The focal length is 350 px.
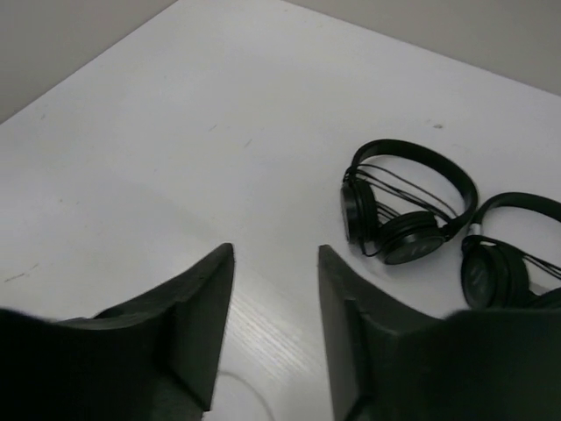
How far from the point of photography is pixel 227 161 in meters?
0.471

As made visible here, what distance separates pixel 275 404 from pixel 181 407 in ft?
0.900

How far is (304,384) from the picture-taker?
1.073ft

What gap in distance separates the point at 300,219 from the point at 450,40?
1.221 feet

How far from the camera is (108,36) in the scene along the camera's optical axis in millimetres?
618

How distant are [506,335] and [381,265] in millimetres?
363

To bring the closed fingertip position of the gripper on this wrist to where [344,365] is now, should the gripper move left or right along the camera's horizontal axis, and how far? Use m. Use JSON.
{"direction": "right", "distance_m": 0.020}

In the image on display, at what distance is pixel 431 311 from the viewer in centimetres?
35.1

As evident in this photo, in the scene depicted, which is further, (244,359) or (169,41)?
(169,41)

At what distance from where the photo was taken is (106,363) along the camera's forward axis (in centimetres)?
5.1

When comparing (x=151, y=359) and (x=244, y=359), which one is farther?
(x=244, y=359)

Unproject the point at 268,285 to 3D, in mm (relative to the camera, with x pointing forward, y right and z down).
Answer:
(379, -22, 85)

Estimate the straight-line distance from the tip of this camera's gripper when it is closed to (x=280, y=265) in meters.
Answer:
0.245

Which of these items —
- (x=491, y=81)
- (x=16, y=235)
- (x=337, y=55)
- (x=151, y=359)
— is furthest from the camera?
(x=337, y=55)

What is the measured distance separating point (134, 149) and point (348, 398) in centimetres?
49.6

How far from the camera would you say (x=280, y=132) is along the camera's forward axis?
0.491 meters

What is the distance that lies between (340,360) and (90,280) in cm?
39.5

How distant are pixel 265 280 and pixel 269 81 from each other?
0.328m

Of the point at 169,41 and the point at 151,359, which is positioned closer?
the point at 151,359

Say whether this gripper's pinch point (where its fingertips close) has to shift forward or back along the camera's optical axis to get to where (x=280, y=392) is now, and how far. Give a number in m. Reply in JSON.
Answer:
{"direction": "forward", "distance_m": 0.176}

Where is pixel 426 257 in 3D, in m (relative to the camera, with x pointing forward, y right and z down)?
(0.381, 0.154, 0.055)

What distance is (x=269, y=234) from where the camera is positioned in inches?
16.16

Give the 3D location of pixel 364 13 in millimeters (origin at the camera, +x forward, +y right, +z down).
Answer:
(577, 129, -329)

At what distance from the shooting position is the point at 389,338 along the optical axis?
0.049 metres

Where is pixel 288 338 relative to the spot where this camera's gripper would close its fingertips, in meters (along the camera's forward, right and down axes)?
(0.200, 0.006, 0.114)

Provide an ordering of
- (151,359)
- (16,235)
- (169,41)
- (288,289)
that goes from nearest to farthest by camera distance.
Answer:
1. (151,359)
2. (288,289)
3. (16,235)
4. (169,41)

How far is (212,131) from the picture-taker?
0.502 metres
